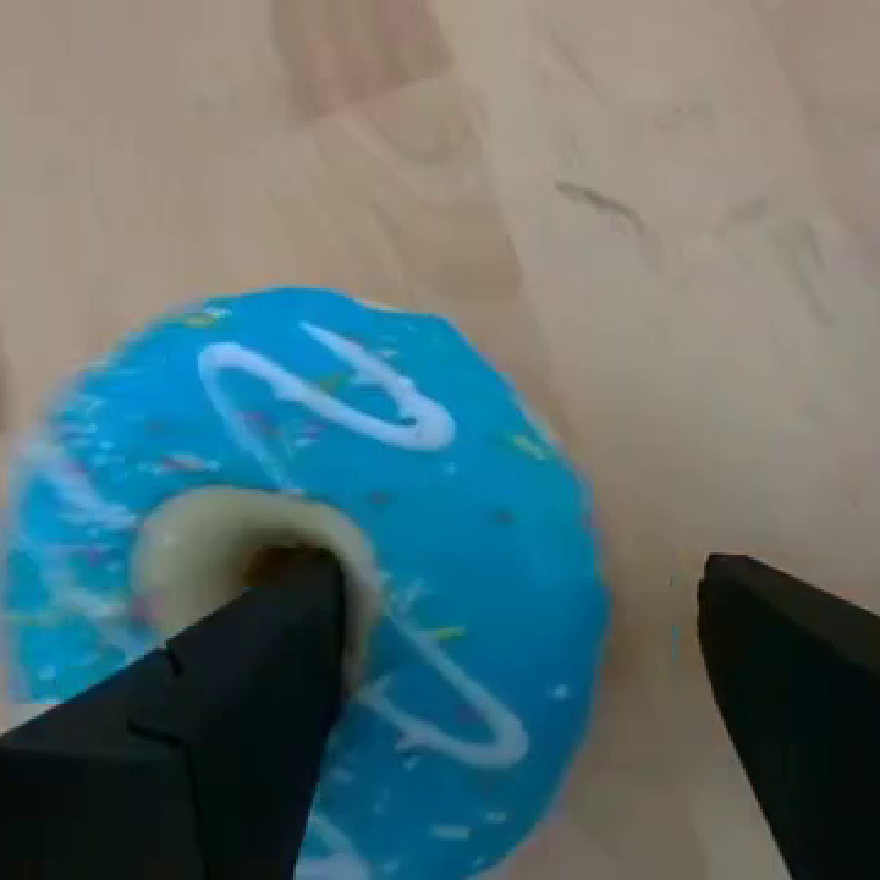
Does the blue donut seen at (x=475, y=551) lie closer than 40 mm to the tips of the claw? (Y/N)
Y
